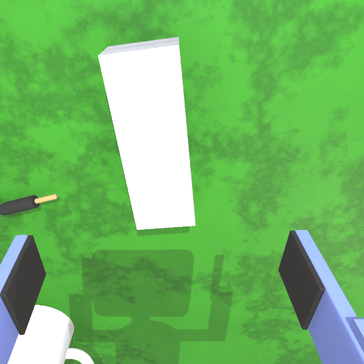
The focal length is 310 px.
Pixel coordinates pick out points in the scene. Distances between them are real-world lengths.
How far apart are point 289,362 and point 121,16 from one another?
386mm

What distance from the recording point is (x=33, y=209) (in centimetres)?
24.0

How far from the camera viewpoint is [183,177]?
0.194m

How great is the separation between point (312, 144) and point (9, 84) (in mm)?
201

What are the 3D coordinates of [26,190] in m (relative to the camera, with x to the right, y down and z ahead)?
(-0.119, 0.006, 0.231)

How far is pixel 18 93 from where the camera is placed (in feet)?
0.626

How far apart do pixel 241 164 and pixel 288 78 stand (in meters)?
0.063

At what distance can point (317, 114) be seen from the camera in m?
0.203

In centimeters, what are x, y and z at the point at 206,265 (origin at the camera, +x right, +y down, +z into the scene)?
(2.1, 7.3, 27.6)

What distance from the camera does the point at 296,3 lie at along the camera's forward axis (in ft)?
0.556

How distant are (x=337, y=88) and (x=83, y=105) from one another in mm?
158

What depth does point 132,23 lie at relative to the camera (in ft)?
0.564

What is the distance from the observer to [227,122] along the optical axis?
8.05 inches

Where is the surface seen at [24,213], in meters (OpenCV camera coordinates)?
(-0.127, 0.025, 0.242)

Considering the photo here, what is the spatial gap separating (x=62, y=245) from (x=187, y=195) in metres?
0.130

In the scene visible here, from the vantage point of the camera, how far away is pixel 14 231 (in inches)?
9.93

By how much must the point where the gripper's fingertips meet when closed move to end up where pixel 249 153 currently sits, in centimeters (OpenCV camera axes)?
(5.4, -4.7, 9.6)

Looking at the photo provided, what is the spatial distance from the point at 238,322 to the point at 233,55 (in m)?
0.258

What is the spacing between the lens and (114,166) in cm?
22.1
